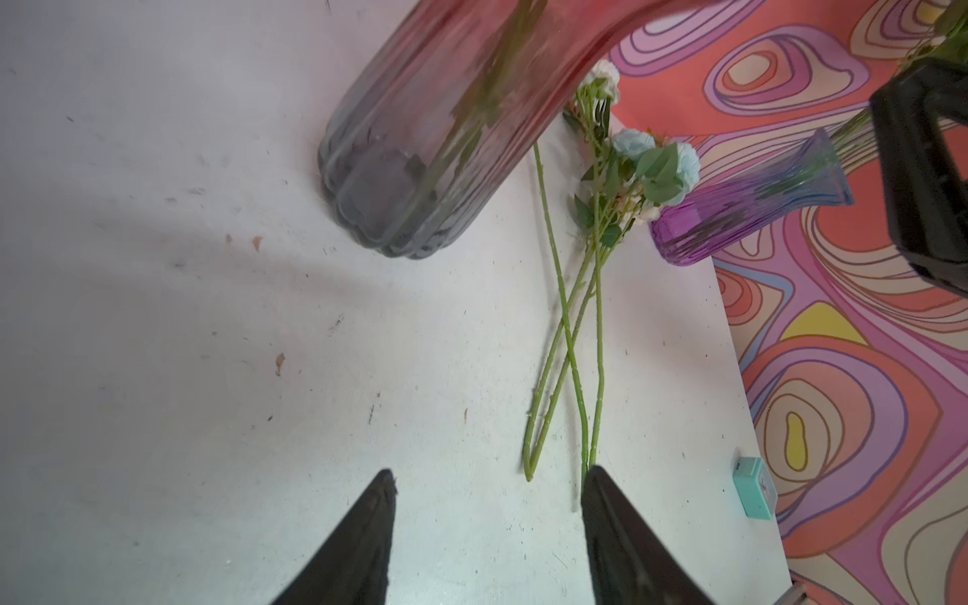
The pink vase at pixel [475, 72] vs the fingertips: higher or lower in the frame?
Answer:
The pink vase at pixel [475, 72] is higher in the frame.
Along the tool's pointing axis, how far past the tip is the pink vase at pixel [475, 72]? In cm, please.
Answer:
9.9 cm or so.
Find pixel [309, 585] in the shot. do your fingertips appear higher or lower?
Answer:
The fingertips are higher in the shot.
